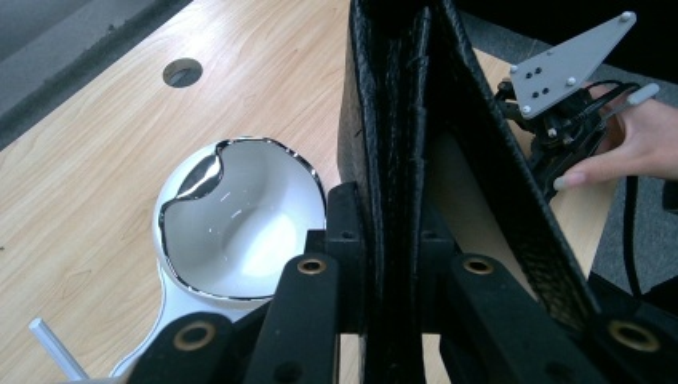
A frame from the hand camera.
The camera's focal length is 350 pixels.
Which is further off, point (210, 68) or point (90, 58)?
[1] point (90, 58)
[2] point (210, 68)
[1]

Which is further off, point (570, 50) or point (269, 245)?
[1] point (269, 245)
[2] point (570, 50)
[1]

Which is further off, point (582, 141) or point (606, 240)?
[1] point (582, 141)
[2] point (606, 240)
[2]

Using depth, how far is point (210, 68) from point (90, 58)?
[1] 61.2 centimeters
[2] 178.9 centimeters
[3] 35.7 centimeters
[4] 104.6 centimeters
[4]

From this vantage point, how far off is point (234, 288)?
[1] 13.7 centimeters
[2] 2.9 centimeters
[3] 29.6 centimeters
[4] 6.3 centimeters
[3]

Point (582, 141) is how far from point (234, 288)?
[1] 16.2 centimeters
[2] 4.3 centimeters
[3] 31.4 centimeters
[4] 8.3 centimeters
[3]

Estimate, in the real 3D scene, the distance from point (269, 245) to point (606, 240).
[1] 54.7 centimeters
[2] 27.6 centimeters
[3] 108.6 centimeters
[3]

